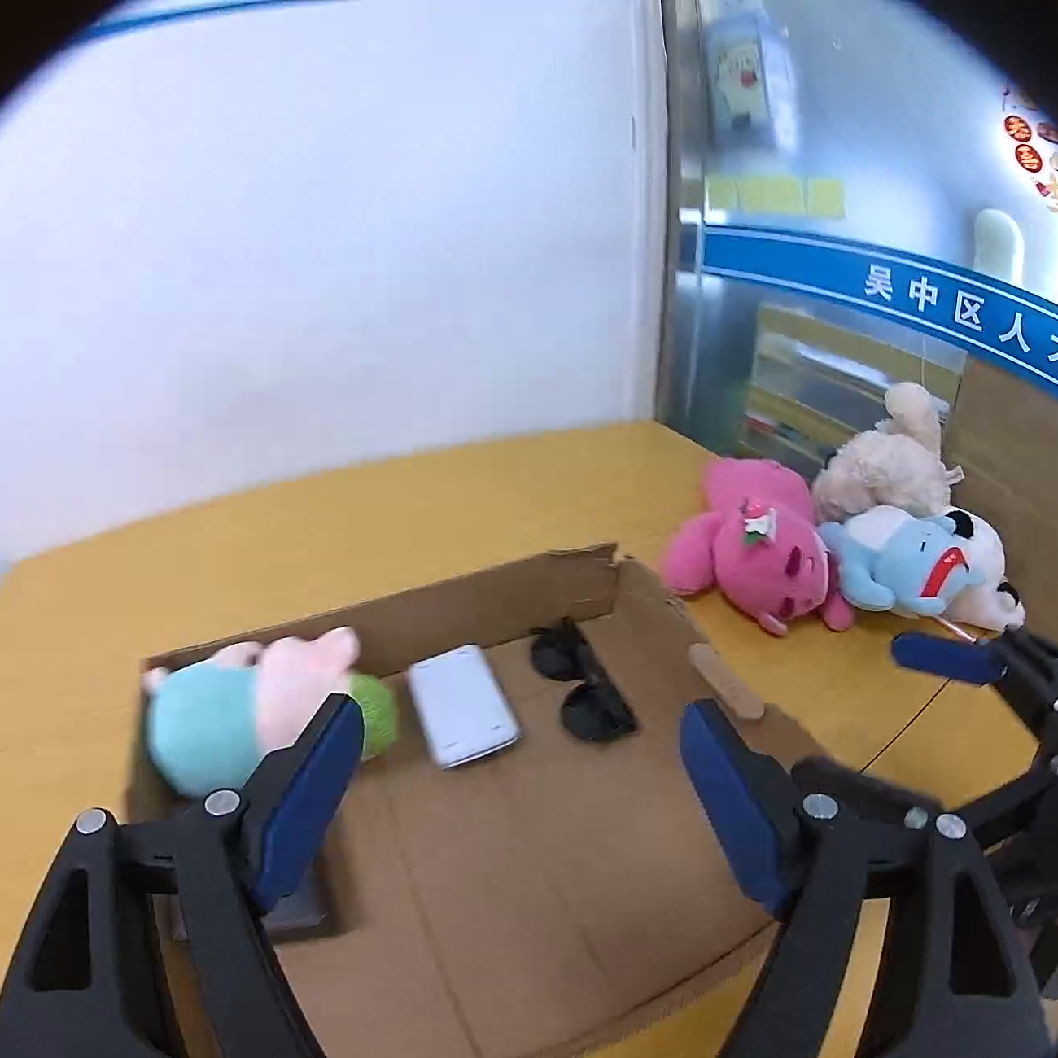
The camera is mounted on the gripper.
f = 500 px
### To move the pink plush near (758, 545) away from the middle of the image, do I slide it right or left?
right

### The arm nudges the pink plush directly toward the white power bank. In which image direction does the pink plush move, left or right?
left

